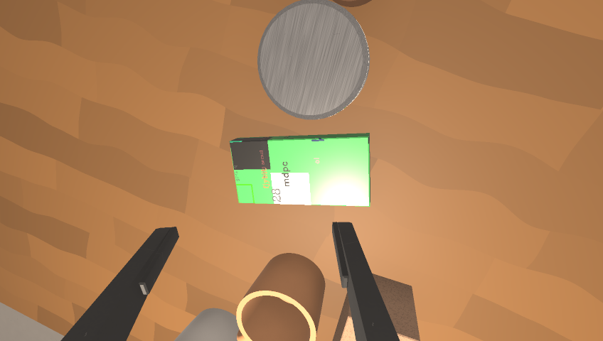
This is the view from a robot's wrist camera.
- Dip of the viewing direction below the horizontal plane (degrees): 67 degrees
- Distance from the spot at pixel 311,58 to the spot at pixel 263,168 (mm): 106 millimeters
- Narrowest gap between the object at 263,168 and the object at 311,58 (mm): 17 millimeters
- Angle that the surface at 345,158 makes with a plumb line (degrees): 90 degrees
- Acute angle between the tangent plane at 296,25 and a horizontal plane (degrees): 0 degrees
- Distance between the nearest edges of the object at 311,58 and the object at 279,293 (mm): 144 millimeters
